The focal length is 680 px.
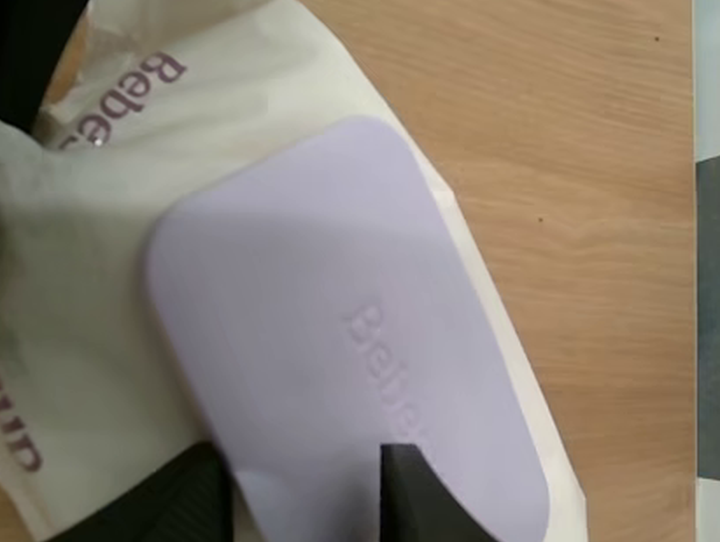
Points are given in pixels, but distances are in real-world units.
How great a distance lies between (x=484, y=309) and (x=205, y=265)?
65 mm

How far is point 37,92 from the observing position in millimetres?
113

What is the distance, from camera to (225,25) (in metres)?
0.142

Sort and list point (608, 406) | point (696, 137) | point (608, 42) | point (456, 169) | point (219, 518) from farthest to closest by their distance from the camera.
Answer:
point (696, 137) > point (608, 42) > point (608, 406) > point (456, 169) > point (219, 518)

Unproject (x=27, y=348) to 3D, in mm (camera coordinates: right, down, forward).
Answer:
(-57, 13, 118)

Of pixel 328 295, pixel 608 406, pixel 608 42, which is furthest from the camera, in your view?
pixel 608 42

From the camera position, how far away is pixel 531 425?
14.6 centimetres

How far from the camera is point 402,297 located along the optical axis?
133 mm

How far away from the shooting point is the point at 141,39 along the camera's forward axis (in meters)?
0.144

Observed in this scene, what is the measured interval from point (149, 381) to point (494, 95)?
7.83 inches

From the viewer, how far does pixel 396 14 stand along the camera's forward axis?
0.804 feet

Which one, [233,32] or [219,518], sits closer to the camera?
[219,518]

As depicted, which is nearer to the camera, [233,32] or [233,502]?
[233,502]

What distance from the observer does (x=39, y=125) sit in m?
0.129

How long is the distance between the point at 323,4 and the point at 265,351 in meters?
0.157

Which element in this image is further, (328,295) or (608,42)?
(608,42)

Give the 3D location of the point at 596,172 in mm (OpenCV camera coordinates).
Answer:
(104, -43, 294)

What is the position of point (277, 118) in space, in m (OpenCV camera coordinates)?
(-0.016, -0.029, 0.132)

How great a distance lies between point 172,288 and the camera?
105mm

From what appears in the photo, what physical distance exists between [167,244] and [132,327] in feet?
0.048

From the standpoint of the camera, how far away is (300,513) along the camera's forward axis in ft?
0.362

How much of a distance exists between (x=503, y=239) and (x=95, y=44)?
0.166 metres

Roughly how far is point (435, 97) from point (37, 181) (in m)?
0.167
